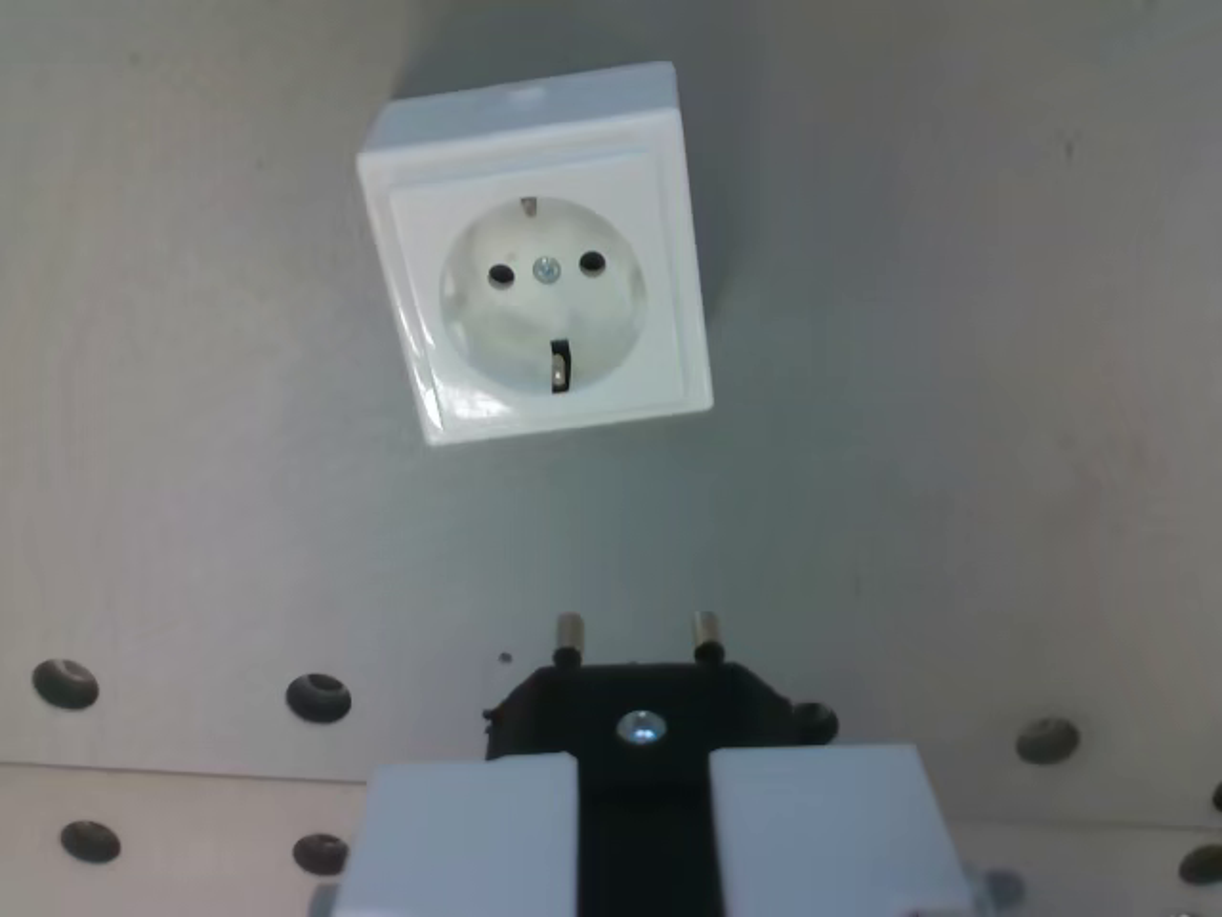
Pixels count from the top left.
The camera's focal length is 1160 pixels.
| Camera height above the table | 26.5 cm |
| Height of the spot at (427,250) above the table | 5.2 cm |
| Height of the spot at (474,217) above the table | 5.2 cm |
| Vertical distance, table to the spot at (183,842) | 0.0 cm |
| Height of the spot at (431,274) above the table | 5.2 cm |
